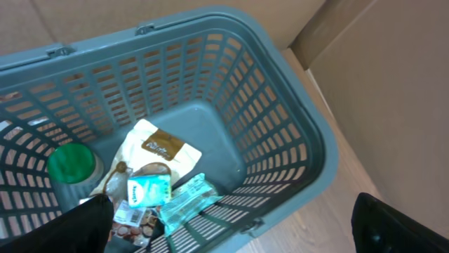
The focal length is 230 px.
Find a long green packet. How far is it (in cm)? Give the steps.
Location: (195, 195)
Opposite edges: (160, 221), (211, 184)
Apparent span = sqrt((211 - 160)**2 + (221 - 184)**2) = 63 px
Physical span ~ 11.5 cm
Depth = focal length * physical span / apparent span = 230 * 11.5 / 63 = 42.0 cm
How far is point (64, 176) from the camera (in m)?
0.36
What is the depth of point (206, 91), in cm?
52.0
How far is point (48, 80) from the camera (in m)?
0.28
